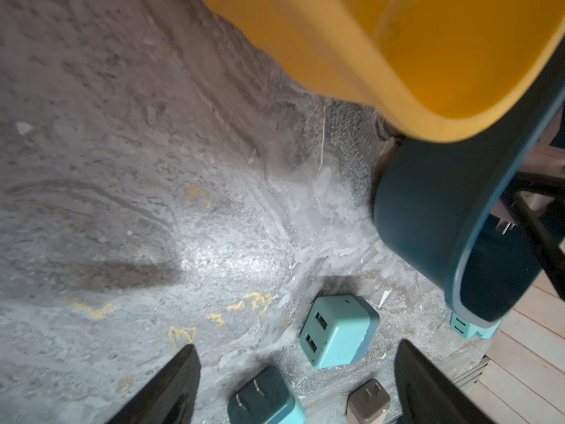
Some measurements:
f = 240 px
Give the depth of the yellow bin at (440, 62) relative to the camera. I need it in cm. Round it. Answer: 9 cm
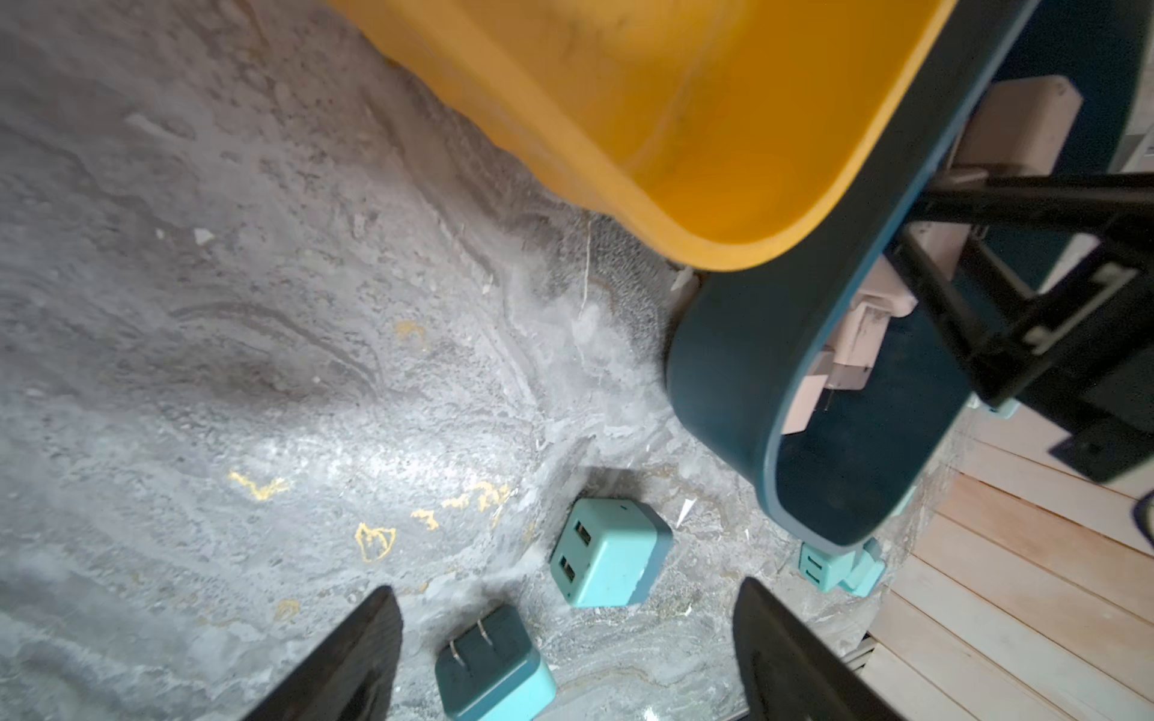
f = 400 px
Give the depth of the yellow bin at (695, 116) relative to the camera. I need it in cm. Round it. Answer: 14 cm
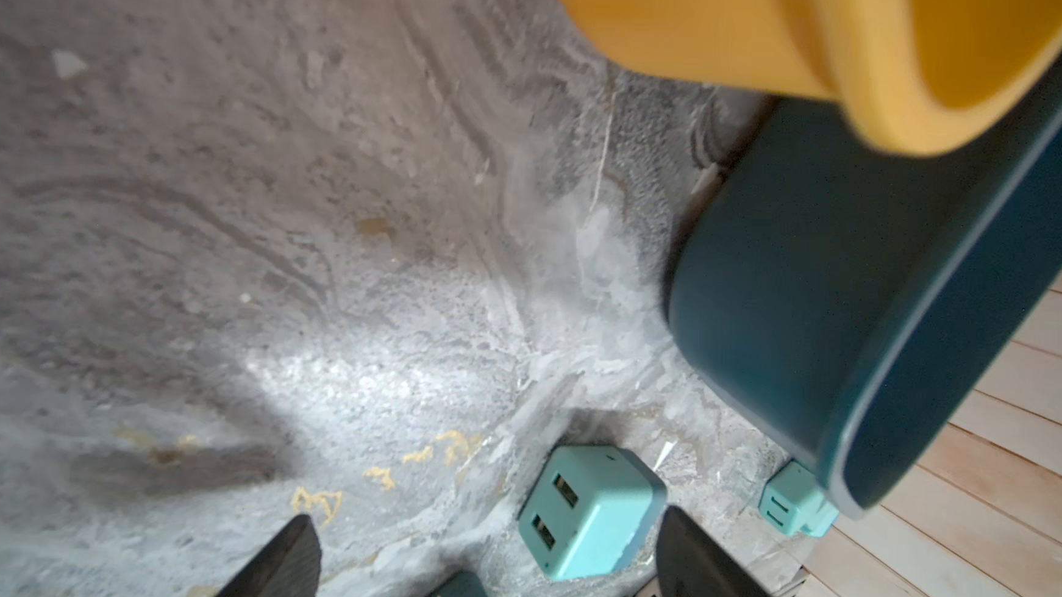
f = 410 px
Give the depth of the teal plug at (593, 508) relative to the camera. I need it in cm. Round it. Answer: 14 cm
